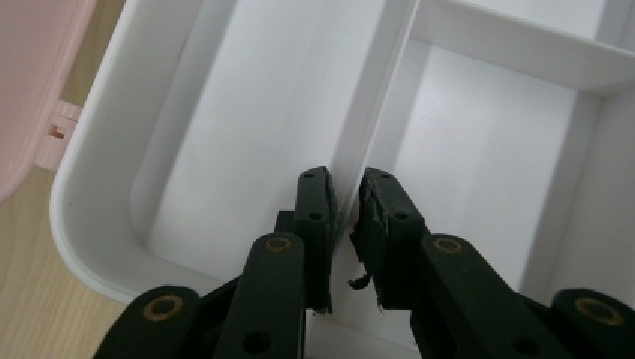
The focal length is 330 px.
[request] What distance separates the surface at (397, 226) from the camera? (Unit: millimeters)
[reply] 77
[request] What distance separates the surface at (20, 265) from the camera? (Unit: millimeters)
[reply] 220
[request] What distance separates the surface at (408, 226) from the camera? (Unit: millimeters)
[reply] 76
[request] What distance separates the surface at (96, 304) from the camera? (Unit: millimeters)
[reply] 217
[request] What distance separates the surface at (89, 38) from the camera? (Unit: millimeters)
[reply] 231
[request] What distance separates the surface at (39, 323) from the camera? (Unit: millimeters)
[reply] 217
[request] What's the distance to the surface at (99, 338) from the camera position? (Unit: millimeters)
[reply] 216
